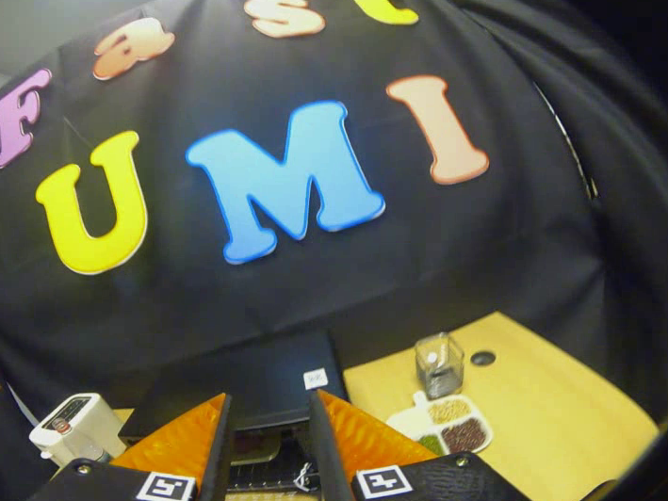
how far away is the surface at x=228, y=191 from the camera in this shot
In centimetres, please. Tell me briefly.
From the viewpoint of this photo, the surface at x=228, y=191 is 55.6 cm away.

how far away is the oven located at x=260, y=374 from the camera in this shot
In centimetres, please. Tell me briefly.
From the viewpoint of this photo, the oven located at x=260, y=374 is 41.4 cm away.

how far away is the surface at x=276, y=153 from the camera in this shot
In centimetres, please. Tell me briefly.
From the viewpoint of this photo, the surface at x=276, y=153 is 56.2 cm away.

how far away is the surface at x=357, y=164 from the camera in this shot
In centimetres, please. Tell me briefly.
From the viewpoint of this photo, the surface at x=357, y=164 is 59.0 cm away.

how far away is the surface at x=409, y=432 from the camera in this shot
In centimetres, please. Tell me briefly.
From the viewpoint of this photo, the surface at x=409, y=432 is 40.6 cm away.

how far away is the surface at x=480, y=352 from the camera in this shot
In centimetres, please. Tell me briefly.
From the viewpoint of this photo, the surface at x=480, y=352 is 58.6 cm away.

